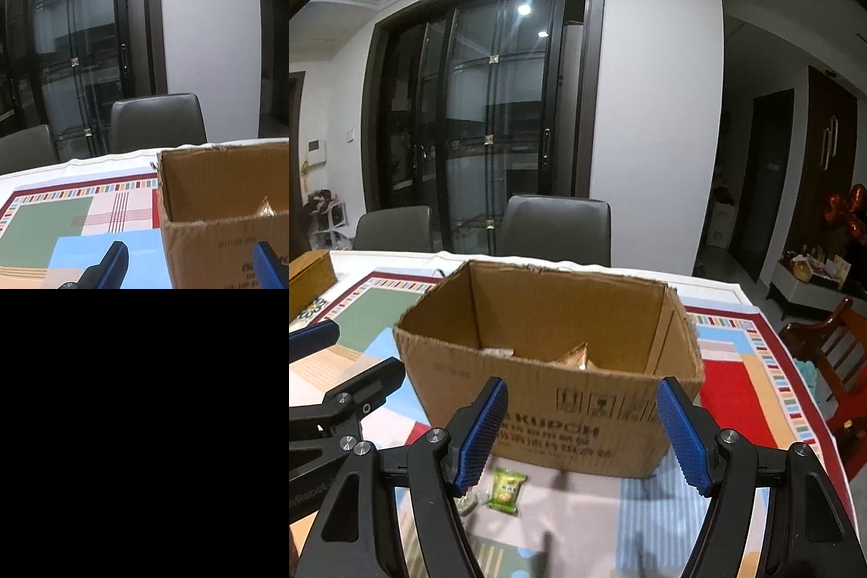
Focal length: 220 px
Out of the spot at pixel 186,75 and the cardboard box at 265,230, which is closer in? The cardboard box at 265,230.
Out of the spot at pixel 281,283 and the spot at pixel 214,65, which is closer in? The spot at pixel 281,283.
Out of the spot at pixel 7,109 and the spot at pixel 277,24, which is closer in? The spot at pixel 7,109.
